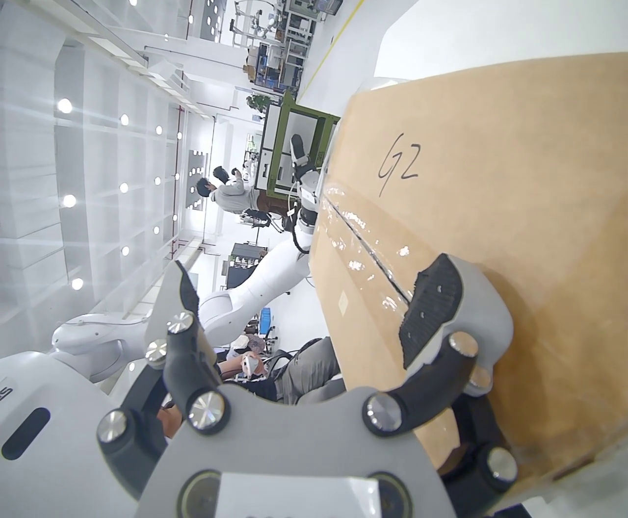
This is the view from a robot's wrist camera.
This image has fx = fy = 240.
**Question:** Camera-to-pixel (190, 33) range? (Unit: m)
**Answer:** Approximately 5.23 m.

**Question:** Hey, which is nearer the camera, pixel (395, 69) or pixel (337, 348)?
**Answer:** It looks like pixel (337, 348) is nearer.

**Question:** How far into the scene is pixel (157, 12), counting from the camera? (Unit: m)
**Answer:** 4.57 m from the camera.

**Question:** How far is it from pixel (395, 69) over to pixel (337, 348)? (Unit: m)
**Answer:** 0.56 m

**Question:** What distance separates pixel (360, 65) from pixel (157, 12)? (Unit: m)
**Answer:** Approximately 5.40 m.

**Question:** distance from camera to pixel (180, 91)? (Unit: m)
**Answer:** Looks like 5.88 m.

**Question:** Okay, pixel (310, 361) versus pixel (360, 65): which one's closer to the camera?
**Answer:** Pixel (310, 361), by the look of it.

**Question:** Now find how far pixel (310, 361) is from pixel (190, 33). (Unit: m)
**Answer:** approx 7.55 m

